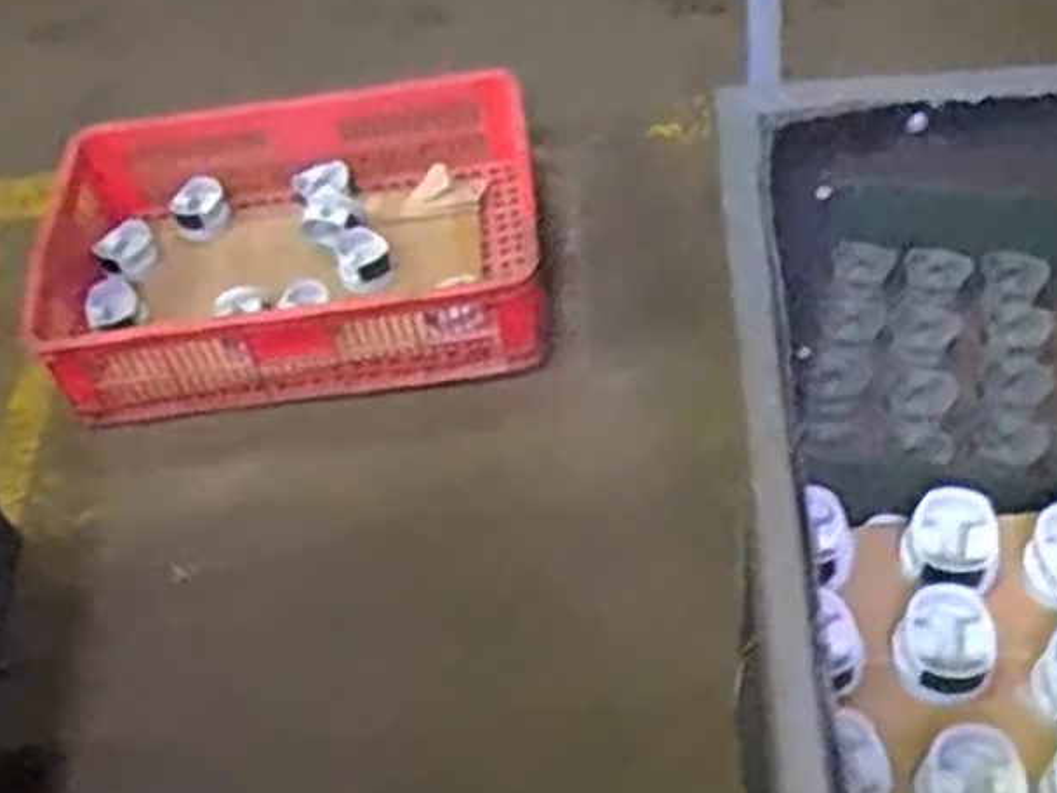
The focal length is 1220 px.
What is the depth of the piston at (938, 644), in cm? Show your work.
Opposite edges: (944, 584), (944, 704)
True size ≈ 9.0 cm
Apparent size = 704 - 584 = 120 px
Depth = focal length * true size / apparent size = 1220 * 9.0 / 120 = 91.5 cm
